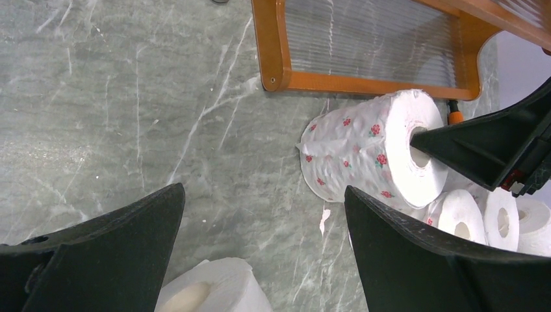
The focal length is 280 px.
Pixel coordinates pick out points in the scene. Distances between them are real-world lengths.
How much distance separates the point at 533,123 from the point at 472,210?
0.436ft

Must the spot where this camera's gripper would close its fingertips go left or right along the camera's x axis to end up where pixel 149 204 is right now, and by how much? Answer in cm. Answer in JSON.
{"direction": "left", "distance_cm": 4.2}

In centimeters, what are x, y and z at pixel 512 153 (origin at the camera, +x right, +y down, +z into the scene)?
(19.3, -0.4, 22.5)

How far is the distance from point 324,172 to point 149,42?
0.208 meters

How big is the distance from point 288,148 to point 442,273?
0.259 meters

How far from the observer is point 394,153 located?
23.9 cm

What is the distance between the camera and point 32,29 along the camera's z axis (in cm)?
20.1

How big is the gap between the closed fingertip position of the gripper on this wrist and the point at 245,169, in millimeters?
141

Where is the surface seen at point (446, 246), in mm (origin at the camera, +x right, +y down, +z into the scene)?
(45, 23, 73)

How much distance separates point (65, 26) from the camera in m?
0.212

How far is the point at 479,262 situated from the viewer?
55 millimetres

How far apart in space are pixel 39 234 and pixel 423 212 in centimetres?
33.3

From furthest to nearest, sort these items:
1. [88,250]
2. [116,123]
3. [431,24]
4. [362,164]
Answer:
[431,24] > [362,164] > [116,123] > [88,250]

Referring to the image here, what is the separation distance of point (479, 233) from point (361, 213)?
0.942 feet

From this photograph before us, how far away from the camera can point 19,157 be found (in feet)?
0.628

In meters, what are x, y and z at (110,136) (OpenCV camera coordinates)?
(-0.132, -0.017, 0.223)

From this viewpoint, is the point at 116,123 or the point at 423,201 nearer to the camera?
the point at 116,123

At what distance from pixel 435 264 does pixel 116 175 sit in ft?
0.745

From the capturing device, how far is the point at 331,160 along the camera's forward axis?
28.5cm

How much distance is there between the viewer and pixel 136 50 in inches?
9.38

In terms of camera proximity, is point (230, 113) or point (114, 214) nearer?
point (114, 214)

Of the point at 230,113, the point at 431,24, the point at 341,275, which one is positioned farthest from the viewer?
the point at 431,24

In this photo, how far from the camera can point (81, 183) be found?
0.688ft

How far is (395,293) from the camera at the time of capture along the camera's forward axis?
3.54 inches

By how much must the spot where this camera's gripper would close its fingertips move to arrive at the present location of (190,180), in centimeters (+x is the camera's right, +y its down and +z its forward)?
(-7.1, 0.3, 10.7)

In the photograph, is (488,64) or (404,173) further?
(488,64)

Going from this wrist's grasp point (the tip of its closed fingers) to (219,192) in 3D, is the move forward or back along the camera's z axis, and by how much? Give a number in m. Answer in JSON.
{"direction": "forward", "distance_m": 0.122}
